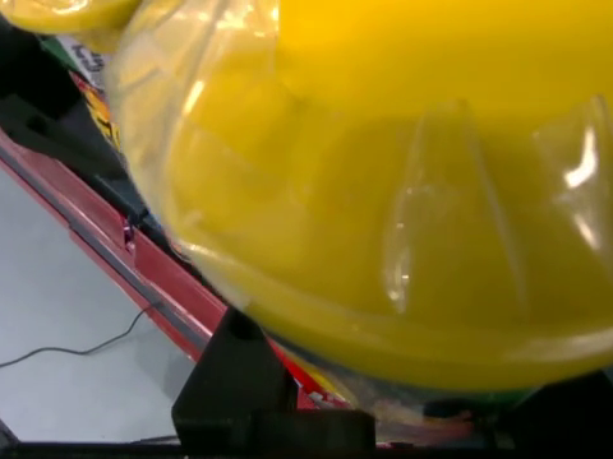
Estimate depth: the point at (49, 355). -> 1.27 m
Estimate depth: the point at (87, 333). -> 1.28 m
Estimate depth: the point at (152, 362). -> 1.21 m
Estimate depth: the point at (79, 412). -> 1.18 m
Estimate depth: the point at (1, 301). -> 1.36 m
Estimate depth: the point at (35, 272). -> 1.39 m
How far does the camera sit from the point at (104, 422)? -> 1.16 m
